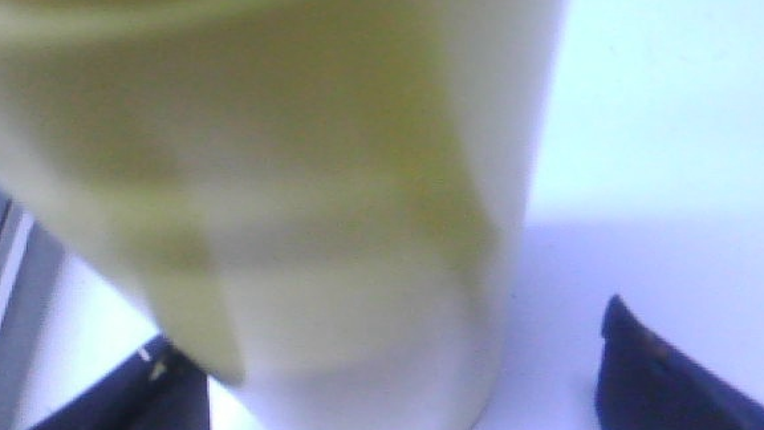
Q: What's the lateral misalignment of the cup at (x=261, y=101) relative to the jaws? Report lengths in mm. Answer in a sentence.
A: The left/right gap between the gripper fingers and the cup at (x=261, y=101) measures 12 mm to the left.
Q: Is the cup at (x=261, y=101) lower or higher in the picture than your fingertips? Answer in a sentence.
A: In the picture, the cup at (x=261, y=101) appears higher than the fingertips.
